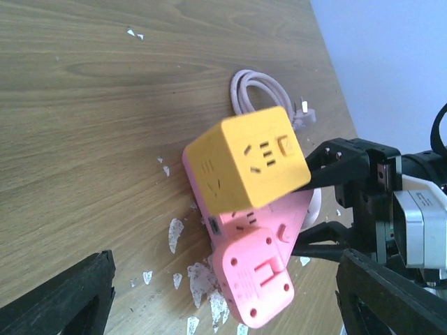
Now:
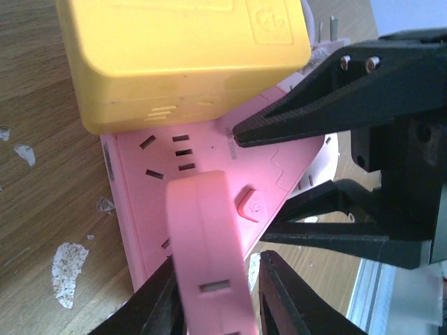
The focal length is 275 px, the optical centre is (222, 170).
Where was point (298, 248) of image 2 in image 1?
[295, 276]
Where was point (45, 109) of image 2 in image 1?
[175, 152]
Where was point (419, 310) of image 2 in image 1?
out of view
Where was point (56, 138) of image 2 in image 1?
[178, 166]
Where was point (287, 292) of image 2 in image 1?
on the gripper
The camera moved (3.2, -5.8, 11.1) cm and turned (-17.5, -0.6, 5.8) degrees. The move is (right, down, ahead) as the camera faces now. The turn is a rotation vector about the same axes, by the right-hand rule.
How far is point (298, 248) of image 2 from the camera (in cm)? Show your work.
Same point in image 1: (295, 276)
Lens distortion: small
Without the rotation = (295, 276) rotated by (17.5, 0.6, -5.8) degrees = (299, 180)
Disparity in y = 180 - 248 = -68 px
Pixels from centre = 180 - 170 = 10 px
Depth = (focal length * move down - pixels from centre * move ahead) / disparity = (275 * (-5.8) - 10 * 11.1) / (-68) = (-1595 - 111) / (-68) = -1706 / (-68) = 25.1 cm
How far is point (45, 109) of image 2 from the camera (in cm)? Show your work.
Same point in image 1: (175, 152)
Lens distortion: small
Without the rotation = (175, 152) rotated by (17.5, 0.6, -5.8) degrees = (169, 69)
Disparity in x = 169 - 45 = 124 px
Pixels from centre = 169 - 222 = -53 px
Depth = (focal length * move right - pixels from centre * move ahead) / disparity = (275 * 3.2 - (-53) * 11.1) / 124 = (880 - (-588.3)) / 124 = 1468.3 / 124 = 11.8 cm
